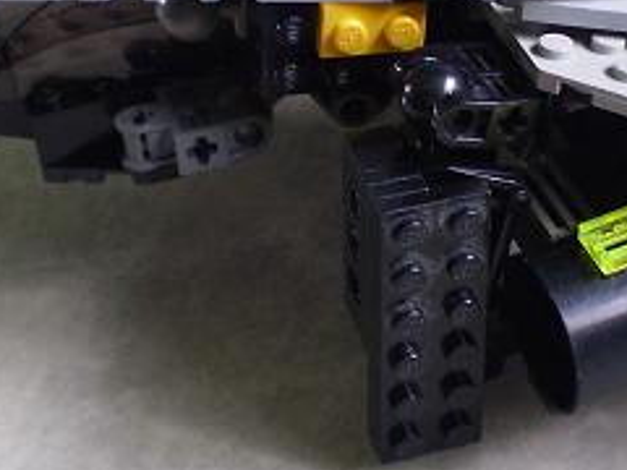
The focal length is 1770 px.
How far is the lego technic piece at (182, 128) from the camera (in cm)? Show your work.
Edges: (119, 143), (270, 115)
True size ≈ 2.4 cm
Apparent size = √((270 - 119)² + (143 - 115)²) = 154 px
Distance = focal length × true size / apparent size = 1770 × 2.4 / 154 = 27.6 cm
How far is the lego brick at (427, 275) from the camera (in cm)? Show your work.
Edges: (396, 134), (396, 462)
True size ≈ 5.0 cm
Apparent size = 462 - 134 = 328 px
Distance = focal length × true size / apparent size = 1770 × 5.0 / 328 = 27.0 cm
